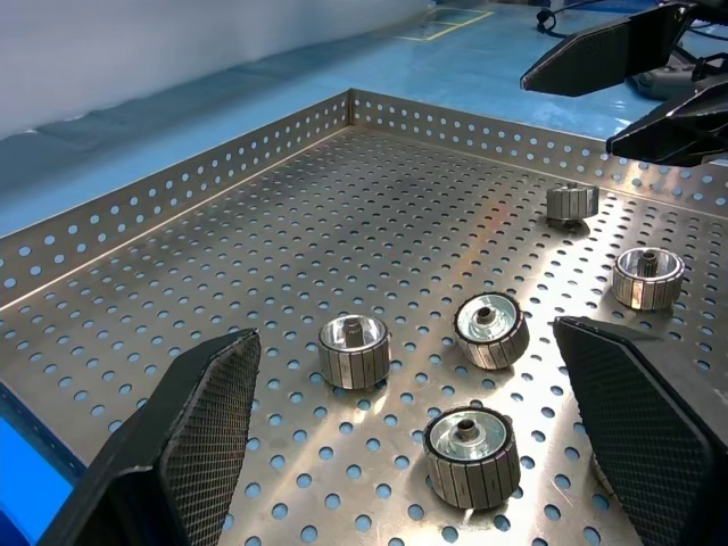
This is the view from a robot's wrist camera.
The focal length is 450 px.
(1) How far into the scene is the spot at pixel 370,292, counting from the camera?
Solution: 27.7cm
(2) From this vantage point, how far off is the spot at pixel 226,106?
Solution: 53.0cm
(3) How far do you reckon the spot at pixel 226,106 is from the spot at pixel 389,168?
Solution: 24.5cm
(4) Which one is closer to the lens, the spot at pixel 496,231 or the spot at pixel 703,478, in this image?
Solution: the spot at pixel 703,478
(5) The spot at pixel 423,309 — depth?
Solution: 26.6cm
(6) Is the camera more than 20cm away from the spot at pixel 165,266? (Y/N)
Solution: Y
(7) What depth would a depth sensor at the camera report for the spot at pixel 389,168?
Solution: 40.9cm
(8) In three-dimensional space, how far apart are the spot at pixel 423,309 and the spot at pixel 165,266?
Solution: 17.2cm
